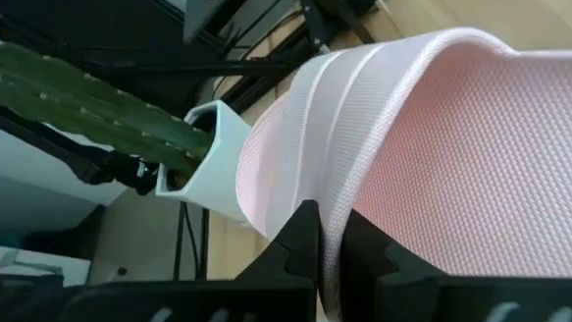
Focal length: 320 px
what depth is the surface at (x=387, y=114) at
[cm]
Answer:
7.9 centimetres.
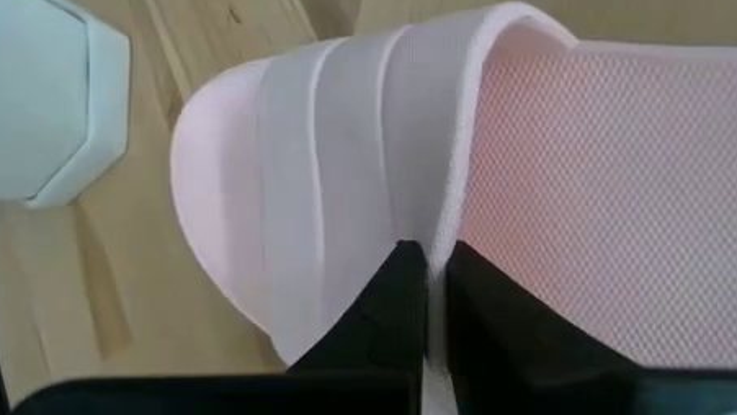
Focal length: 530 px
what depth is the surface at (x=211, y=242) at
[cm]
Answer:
17.0 centimetres.
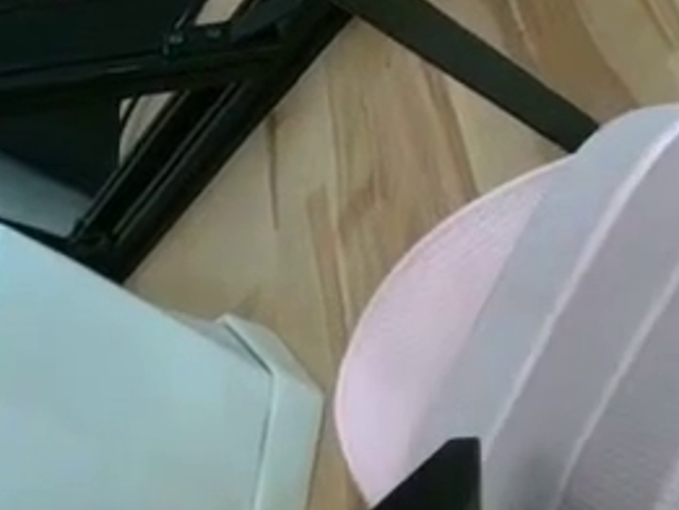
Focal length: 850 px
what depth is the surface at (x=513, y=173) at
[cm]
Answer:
31.4 centimetres.
